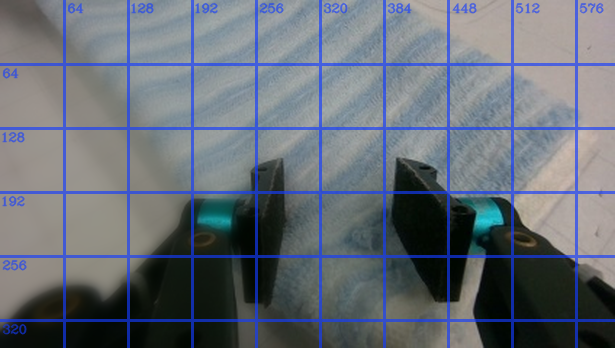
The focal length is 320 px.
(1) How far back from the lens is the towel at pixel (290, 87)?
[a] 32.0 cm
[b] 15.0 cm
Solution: b
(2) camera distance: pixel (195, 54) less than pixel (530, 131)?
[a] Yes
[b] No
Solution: b
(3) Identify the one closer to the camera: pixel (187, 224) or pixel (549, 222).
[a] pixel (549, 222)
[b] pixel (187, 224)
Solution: b
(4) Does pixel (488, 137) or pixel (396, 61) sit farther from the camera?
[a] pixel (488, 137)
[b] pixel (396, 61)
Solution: b
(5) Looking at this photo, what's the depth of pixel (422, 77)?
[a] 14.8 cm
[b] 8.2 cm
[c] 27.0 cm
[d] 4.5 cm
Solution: a
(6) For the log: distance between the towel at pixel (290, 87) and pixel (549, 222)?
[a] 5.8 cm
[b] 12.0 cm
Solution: b
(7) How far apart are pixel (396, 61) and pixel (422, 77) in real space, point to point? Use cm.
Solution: 1.6 cm
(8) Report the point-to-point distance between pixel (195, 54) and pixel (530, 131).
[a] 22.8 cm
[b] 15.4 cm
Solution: b
